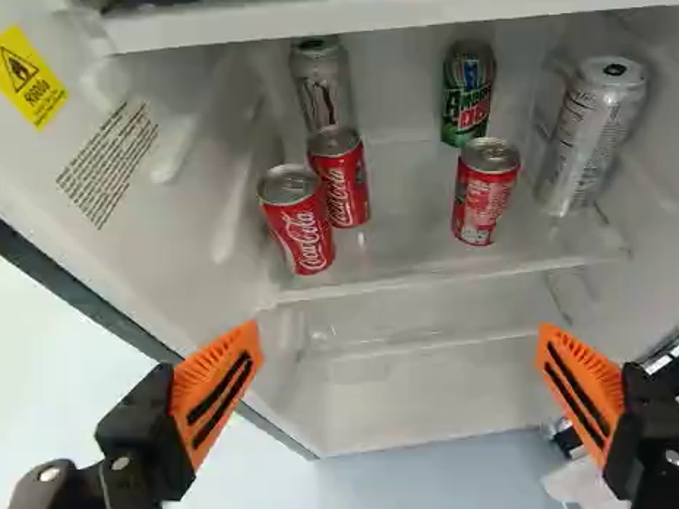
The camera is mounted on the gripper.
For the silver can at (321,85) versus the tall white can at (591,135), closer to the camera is the tall white can.
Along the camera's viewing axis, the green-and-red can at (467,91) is 40.9 centimetres out.
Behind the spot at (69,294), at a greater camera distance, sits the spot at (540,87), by 23.6 centimetres.
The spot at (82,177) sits 19.0 centimetres from the camera.
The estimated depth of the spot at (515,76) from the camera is 44.6 centimetres.
